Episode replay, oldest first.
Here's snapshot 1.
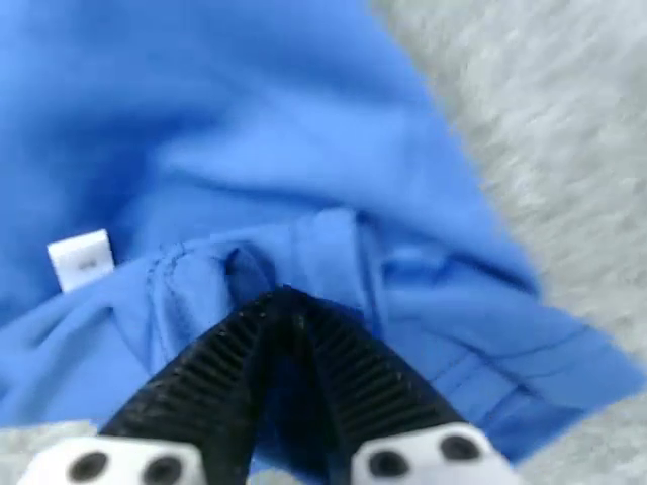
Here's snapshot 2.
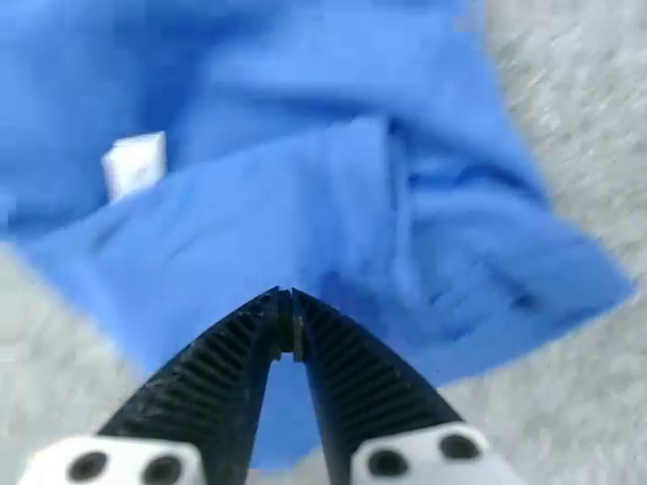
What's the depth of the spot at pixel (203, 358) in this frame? Roughly 10.1cm
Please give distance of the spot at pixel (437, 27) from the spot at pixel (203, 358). Roughly 11.4cm
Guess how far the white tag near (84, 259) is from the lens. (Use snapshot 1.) Roughly 13.5cm
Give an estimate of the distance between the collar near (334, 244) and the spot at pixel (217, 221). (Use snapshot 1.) Roughly 3.4cm
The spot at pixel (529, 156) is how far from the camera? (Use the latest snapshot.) Roughly 15.3cm
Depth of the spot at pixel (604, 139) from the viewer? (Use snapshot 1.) Roughly 13.0cm
